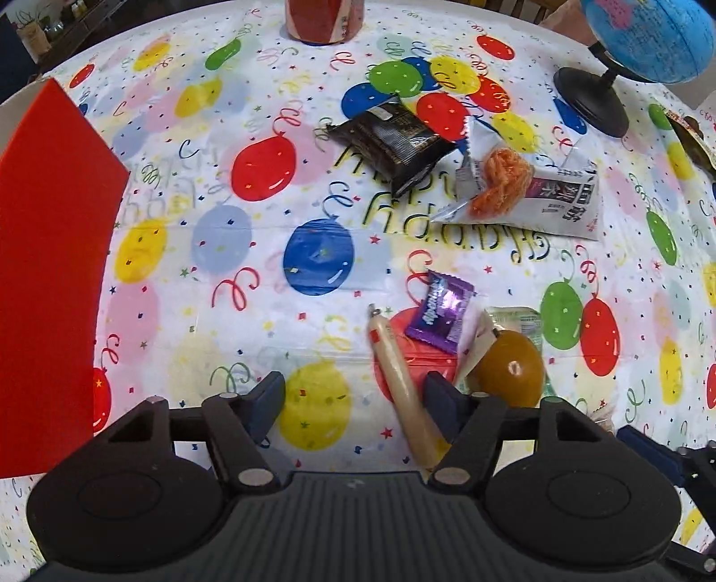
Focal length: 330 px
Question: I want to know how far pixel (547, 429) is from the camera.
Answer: It's 7 centimetres away.

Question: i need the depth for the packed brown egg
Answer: Maybe 14 centimetres.

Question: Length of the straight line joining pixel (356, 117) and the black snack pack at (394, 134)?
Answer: About 3 centimetres apart.

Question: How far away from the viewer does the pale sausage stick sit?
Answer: I'd estimate 16 centimetres.

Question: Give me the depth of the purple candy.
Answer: Around 17 centimetres.

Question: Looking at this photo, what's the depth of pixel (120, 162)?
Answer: It's 18 centimetres away.

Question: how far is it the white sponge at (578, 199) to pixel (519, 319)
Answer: I can't spot any white sponge.

